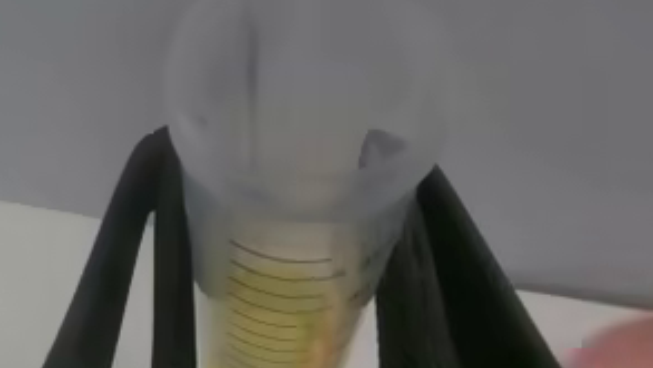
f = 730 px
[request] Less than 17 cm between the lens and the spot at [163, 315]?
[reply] yes
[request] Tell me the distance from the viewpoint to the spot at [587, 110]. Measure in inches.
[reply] 13.1 in
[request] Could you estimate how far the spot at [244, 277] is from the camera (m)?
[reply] 0.109 m
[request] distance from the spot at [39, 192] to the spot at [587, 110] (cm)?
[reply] 30.8 cm
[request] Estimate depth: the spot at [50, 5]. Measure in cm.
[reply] 33.0 cm
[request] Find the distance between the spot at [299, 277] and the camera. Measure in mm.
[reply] 107 mm
